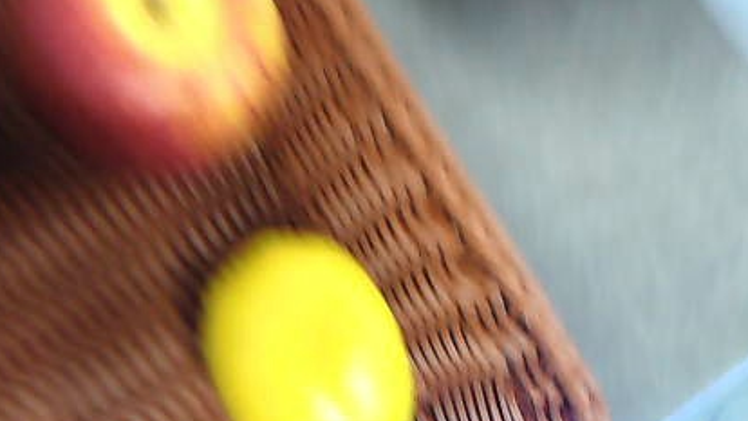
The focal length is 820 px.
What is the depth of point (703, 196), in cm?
36.0
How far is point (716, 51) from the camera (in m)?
0.38
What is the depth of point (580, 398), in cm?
25.1
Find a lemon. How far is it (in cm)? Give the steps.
Location: (306, 358)
Edge pixels: (225, 406), (398, 325)
Size in the image = √((398 - 225)² + (406 - 325)²) = 191 px
True size ≈ 5.4 cm
Depth = focal length × true size / size in the image = 820 × 5.4 / 191 = 23.2 cm
